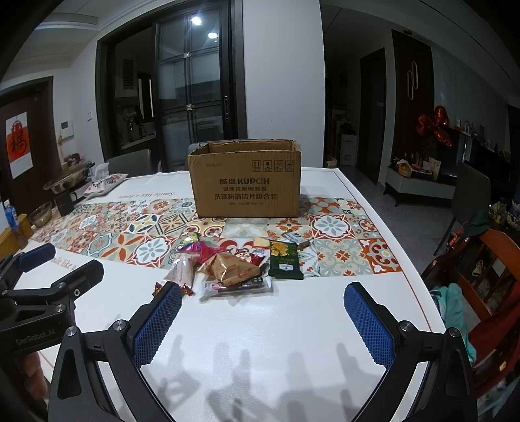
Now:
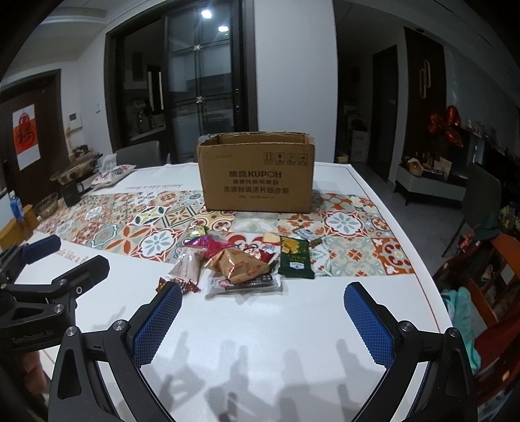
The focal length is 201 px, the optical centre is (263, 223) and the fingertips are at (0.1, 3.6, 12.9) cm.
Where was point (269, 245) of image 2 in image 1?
[259, 249]
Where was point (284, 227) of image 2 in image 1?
[273, 231]
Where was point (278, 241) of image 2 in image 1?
[268, 245]
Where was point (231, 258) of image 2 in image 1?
[223, 262]
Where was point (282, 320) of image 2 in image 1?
[275, 321]
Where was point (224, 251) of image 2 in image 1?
[216, 255]
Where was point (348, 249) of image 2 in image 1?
[335, 251]
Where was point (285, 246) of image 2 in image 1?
[274, 250]
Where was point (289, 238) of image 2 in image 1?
[278, 242]
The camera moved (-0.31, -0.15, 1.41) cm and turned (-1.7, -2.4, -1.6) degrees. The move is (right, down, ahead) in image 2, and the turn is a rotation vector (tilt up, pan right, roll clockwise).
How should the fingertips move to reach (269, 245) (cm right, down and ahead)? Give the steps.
In image 1: (259, 249)
Lens distortion: small
Corrected for the turn = (259, 249) rotated by (1.7, 2.4, 1.6) degrees = (267, 243)
Disparity in x = 267 - 269 = -2 px, too small to triangulate
Depth by eye ~ 33.2 cm
Right of the camera = (x - centre x) * depth / focal length = (269 - 263) * 33.2 / 201 = 1.0 cm
Down from the camera = (y - centre y) * depth / focal length = (245 - 223) * 33.2 / 201 = 3.6 cm
Offset = (right, down, depth) - fingertips = (1.0, 3.6, 33.2) - (0.1, 3.6, 12.9) = (0.9, 0.0, 20.3) cm
Between the fingers? no
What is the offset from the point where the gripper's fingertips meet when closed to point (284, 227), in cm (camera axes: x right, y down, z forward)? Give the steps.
In image 1: (273, 231)
Lens distortion: small
Corrected for the turn = (273, 231) rotated by (1.7, 2.4, 1.6) degrees = (281, 225)
Disparity in x = 281 - 284 = -3 px, too small to triangulate
Depth by eye ~ 38.6 cm
Right of the camera = (x - centre x) * depth / focal length = (284 - 263) * 38.6 / 201 = 4.0 cm
Down from the camera = (y - centre y) * depth / focal length = (227 - 223) * 38.6 / 201 = 0.8 cm
Offset = (right, down, depth) - fingertips = (4.0, 0.8, 38.6) - (0.1, 3.6, 12.9) = (3.9, -2.8, 25.7) cm
Between the fingers? no
